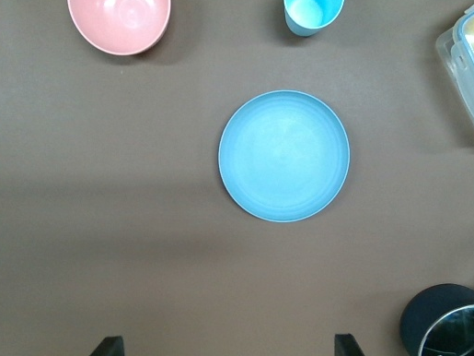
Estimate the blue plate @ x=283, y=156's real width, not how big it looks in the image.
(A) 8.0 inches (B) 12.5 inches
A
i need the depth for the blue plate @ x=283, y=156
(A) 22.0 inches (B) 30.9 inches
A
